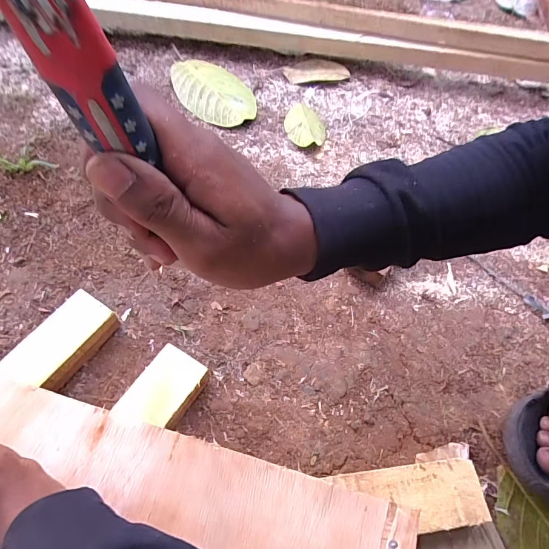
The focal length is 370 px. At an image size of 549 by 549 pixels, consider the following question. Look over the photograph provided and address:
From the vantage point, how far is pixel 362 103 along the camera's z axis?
733 mm

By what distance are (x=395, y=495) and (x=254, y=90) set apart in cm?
70.9

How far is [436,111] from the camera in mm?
747

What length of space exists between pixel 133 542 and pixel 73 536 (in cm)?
3.4

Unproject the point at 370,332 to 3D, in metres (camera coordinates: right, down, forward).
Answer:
(0.125, 0.076, 0.481)

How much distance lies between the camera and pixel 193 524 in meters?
0.281

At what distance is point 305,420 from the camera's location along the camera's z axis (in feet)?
1.378

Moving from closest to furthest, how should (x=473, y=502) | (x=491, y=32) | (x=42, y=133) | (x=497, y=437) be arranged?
(x=473, y=502), (x=497, y=437), (x=42, y=133), (x=491, y=32)

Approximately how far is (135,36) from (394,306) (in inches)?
31.03

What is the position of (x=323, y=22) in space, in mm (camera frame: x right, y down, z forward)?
(102, -519, 760)

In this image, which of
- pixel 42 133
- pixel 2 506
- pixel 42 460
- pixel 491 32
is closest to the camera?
pixel 2 506

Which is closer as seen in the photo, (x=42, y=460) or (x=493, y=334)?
(x=42, y=460)

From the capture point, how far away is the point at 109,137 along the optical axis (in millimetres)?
143

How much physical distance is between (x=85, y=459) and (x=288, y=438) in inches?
8.06

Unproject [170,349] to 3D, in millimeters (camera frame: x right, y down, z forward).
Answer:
(-118, 85, 419)

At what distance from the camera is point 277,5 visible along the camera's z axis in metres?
0.755

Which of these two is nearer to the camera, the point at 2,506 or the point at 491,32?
the point at 2,506

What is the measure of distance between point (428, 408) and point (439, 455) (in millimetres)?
49

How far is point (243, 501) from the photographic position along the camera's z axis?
29.1 centimetres

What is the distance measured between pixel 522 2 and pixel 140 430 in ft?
4.793

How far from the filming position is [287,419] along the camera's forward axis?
419mm

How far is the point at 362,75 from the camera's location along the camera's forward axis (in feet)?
2.542

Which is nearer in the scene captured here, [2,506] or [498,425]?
[2,506]
